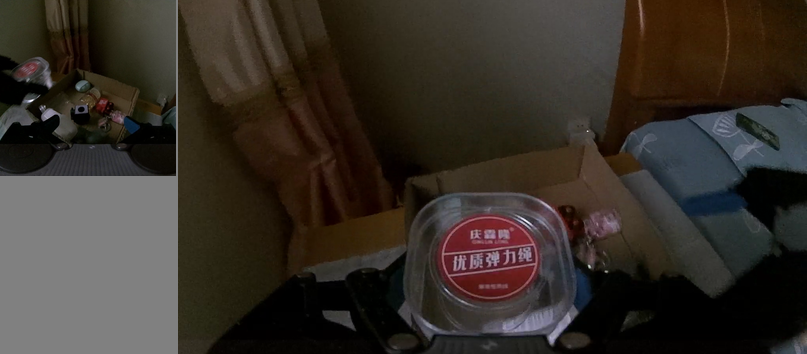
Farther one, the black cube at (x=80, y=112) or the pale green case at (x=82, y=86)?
The pale green case.
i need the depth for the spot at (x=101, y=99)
Approx. 313 millimeters.
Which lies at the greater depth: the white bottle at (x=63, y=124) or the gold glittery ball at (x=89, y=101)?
The gold glittery ball.
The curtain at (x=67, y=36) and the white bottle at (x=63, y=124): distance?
Approx. 477 millimeters.
